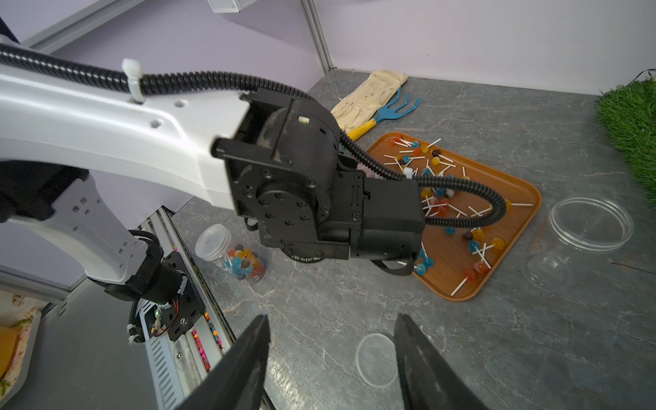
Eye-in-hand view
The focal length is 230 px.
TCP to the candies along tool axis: 21.8 cm
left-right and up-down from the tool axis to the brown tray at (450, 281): Right: 16.7 cm, then down: 15.1 cm
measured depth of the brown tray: 32.1 cm
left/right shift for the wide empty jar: Right: 23.7 cm
